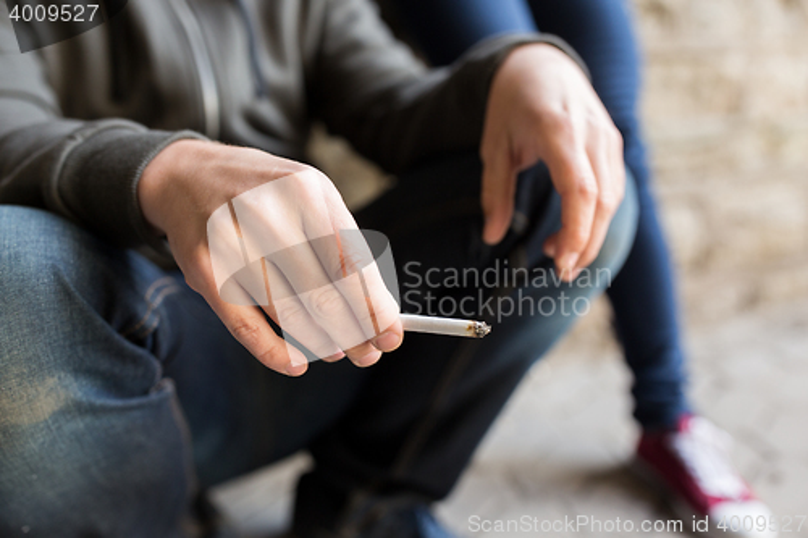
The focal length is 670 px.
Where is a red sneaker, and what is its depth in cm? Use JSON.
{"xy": [703, 480], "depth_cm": 68.1}
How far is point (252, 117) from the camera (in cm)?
59.7
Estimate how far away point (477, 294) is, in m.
0.502
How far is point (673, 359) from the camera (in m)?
0.716
